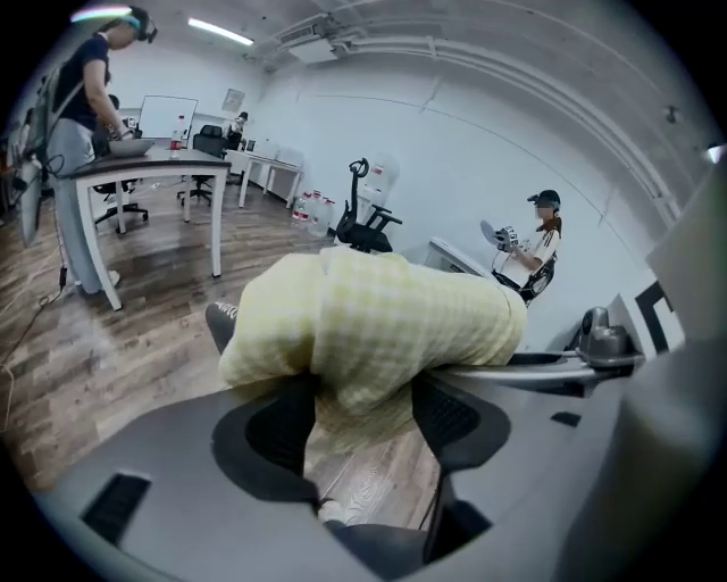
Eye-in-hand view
Input: Where along the depth axis is point x=364, y=189, counting from the camera? [m]
Output: It's roughly 1.86 meters from the lens.
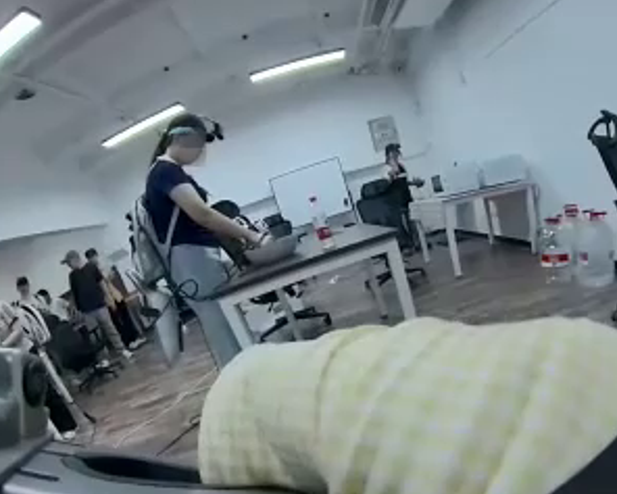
Input: Where along the depth axis is point x=332, y=119, counting from the camera? [m]
Output: It's roughly 5.05 meters from the lens.
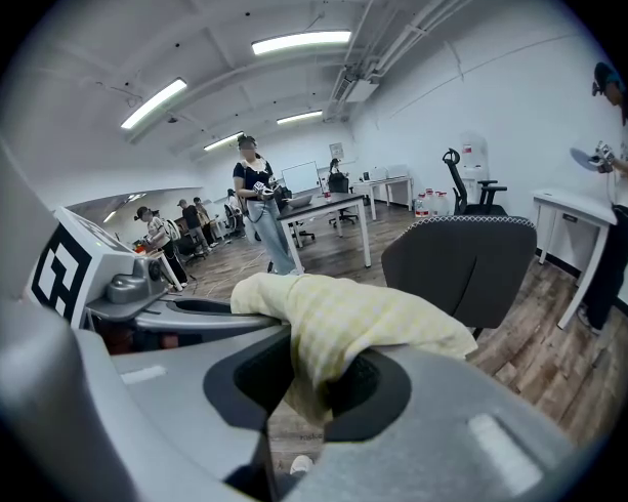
Input: Where along the depth axis is point x=406, y=139, counting from the camera? [m]
Output: It's roughly 2.34 meters from the lens.
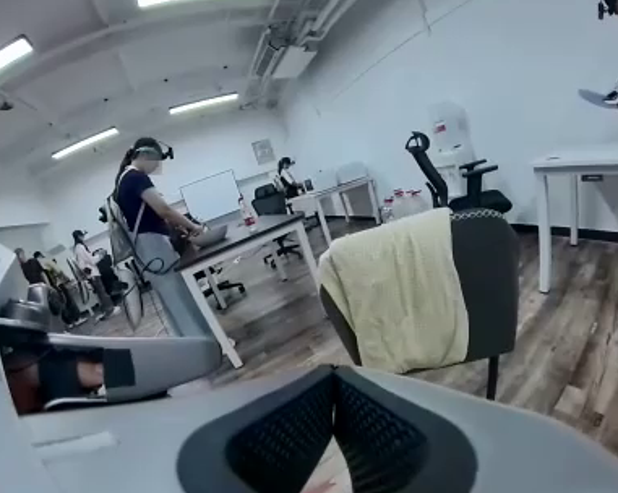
Input: Where along the depth axis is point x=169, y=289, counting from the camera? [m]
Output: It's roughly 1.39 meters from the lens.
